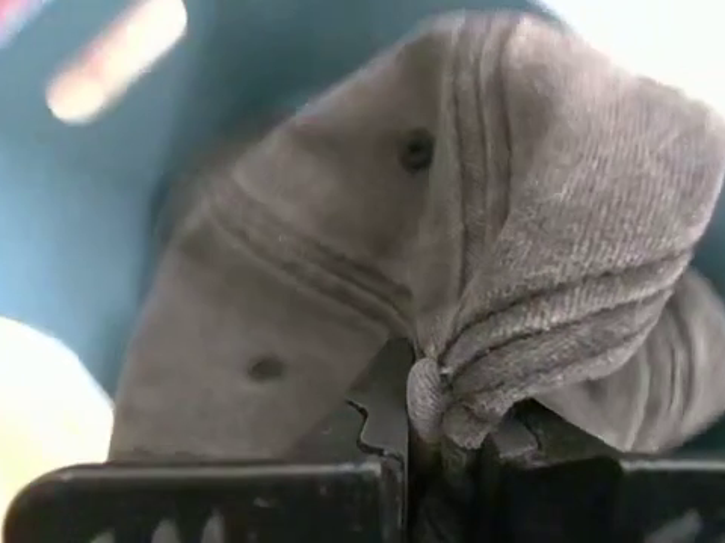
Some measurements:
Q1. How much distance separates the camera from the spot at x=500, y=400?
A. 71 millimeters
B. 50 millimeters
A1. A. 71 millimeters

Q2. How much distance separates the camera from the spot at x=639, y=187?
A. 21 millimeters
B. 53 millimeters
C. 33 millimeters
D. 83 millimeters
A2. D. 83 millimeters

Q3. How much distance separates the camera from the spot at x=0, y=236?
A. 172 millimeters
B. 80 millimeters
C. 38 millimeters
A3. A. 172 millimeters

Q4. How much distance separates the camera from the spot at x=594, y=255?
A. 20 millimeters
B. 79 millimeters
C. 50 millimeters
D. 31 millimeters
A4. B. 79 millimeters

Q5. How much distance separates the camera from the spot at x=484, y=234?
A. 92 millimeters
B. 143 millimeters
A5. A. 92 millimeters

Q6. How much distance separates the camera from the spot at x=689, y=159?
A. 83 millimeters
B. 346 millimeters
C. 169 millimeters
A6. A. 83 millimeters

